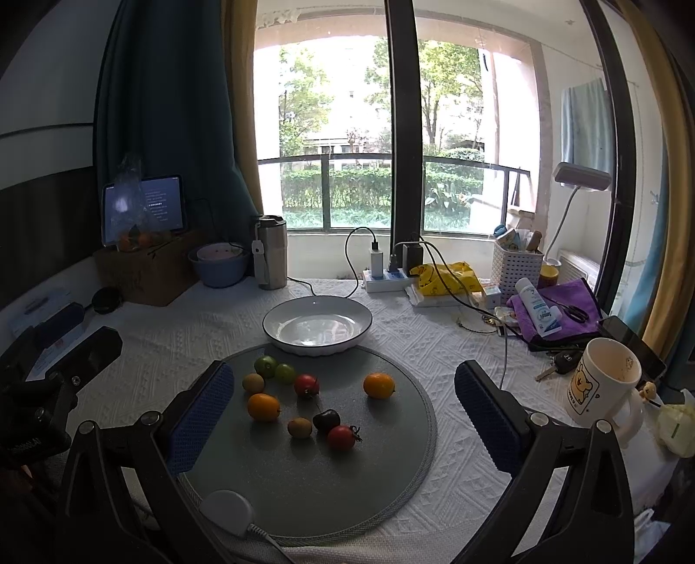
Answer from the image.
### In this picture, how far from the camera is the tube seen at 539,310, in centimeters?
Depth: 36 cm.

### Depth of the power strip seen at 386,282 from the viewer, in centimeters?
I'd estimate 58 cm.

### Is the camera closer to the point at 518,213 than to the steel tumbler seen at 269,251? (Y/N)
N.

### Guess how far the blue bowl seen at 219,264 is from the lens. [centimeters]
The blue bowl seen at 219,264 sits about 56 cm away.

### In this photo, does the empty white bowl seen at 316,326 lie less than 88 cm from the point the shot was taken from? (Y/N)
Y.

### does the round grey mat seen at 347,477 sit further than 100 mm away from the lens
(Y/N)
Y.

